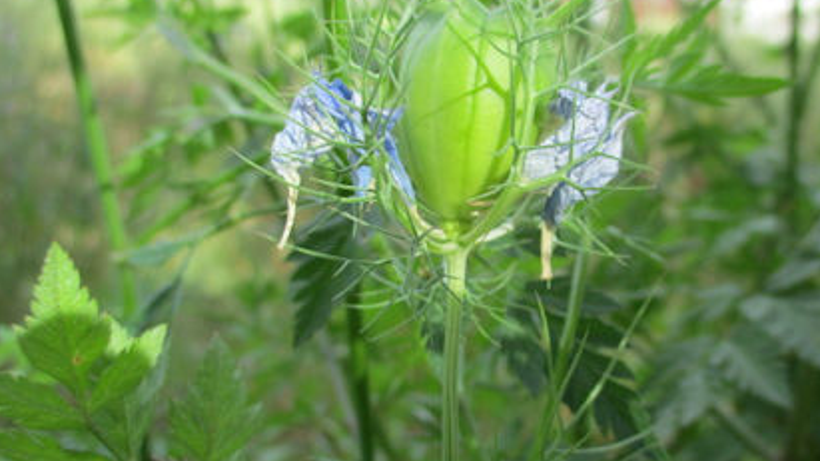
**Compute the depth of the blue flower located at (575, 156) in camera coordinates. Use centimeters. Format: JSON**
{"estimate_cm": 13.5}

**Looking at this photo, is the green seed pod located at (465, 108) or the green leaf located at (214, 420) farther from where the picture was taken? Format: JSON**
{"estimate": "green leaf"}

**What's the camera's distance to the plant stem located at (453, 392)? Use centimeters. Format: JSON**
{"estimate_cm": 13.0}

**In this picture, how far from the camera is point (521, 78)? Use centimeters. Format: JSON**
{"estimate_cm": 12.5}

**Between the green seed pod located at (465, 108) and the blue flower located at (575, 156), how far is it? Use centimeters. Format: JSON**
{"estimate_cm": 1.8}

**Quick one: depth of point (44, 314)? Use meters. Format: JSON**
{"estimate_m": 0.133}

